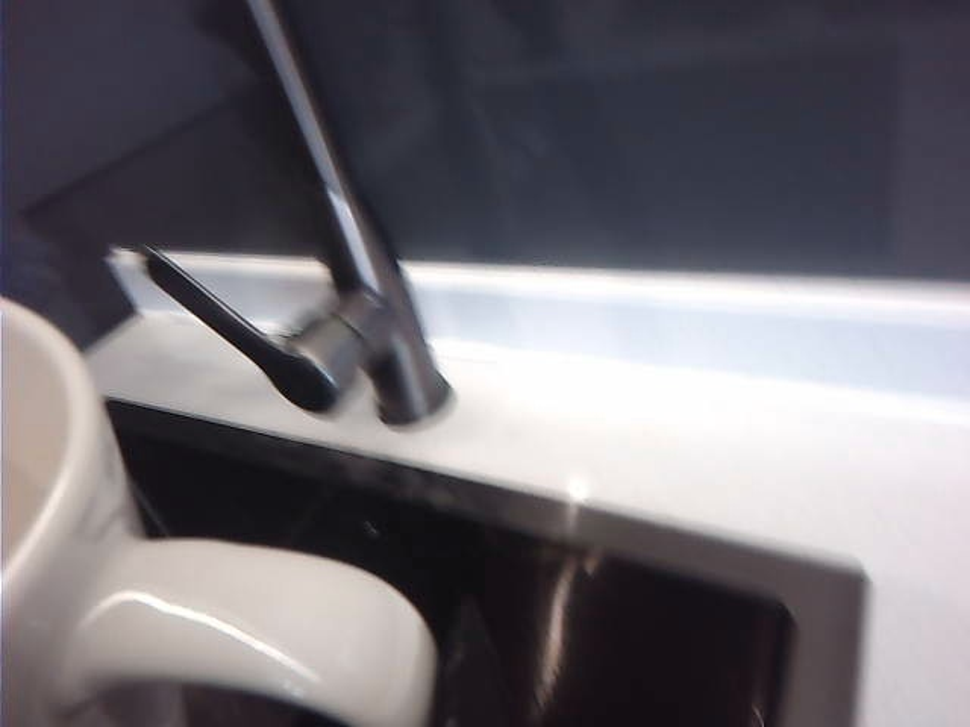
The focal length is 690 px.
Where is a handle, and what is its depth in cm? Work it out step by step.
Position in the image: (294, 374)
Edges: (147, 271), (334, 403)
Size in the image = √((334 - 147)² + (403 - 271)²) = 229 px
Actual size ≈ 11.3 cm
Distance = focal length × actual size / size in the image = 690 × 11.3 / 229 = 34.0 cm
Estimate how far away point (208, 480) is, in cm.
42.4
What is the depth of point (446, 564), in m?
0.330
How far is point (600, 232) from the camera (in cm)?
38.6
